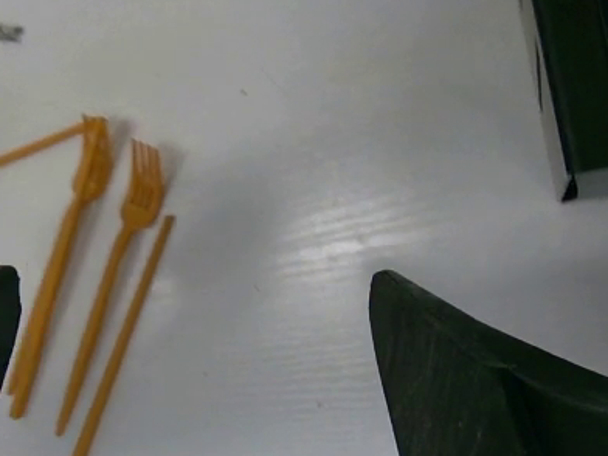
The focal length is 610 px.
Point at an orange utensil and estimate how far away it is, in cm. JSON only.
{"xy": [82, 449], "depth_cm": 33.8}
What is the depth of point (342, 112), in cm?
27.8
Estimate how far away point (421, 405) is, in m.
0.112
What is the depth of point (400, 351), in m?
0.124
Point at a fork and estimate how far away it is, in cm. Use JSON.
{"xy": [93, 174], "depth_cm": 33.9}
